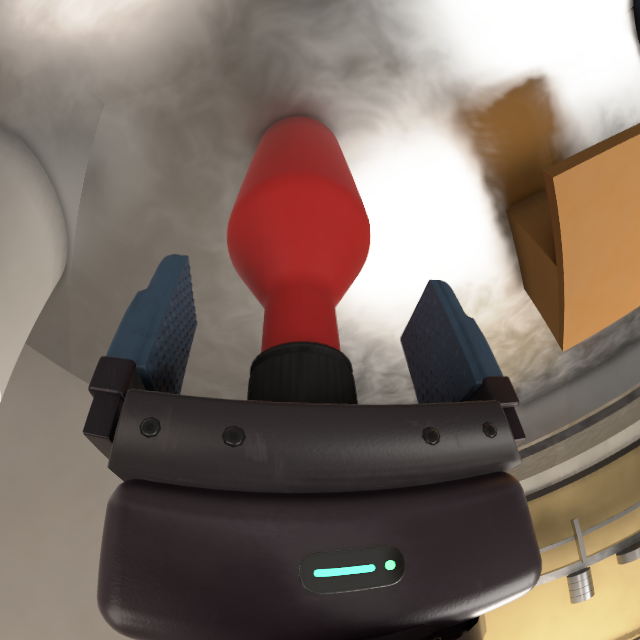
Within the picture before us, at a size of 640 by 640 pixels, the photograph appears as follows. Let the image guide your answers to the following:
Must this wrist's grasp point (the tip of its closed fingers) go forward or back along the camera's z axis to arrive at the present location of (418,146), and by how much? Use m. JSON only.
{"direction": "forward", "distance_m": 0.113}

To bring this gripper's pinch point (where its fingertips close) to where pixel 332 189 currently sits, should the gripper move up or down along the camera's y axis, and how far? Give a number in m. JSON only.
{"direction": "up", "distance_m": 0.046}

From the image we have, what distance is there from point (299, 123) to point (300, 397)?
201mm

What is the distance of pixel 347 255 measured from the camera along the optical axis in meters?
0.123

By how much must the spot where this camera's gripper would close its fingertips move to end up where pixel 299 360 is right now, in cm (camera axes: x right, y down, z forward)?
(0.0, 1.8, -4.9)

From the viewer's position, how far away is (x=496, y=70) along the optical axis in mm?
185

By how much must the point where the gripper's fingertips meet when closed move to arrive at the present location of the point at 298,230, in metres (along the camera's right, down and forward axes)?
(-0.003, -0.025, -0.017)

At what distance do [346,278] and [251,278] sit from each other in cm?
3.8

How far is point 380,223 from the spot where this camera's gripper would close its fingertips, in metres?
0.204

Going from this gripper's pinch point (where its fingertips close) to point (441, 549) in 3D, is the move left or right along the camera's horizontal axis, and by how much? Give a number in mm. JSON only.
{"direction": "right", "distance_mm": 28}

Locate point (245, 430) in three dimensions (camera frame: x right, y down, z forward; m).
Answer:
(-0.015, 0.022, 0.061)

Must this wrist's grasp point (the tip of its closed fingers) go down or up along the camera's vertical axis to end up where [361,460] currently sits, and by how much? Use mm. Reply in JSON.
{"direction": "down", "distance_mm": 36}

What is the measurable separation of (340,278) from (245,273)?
0.039 meters

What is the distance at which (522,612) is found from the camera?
1188 mm

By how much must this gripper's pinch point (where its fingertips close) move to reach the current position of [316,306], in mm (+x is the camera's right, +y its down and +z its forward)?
(4, 3, -29)

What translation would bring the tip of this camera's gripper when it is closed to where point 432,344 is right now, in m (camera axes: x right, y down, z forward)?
(0.049, 0.017, -0.013)

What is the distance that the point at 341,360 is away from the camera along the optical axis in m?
0.091

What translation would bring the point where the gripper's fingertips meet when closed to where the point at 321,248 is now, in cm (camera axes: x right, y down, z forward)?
(0.6, -1.9, -1.6)

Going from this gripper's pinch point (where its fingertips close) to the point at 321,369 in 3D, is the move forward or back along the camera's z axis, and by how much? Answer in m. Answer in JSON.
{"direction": "back", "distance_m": 0.049}

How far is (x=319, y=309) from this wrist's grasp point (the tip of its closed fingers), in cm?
3.0
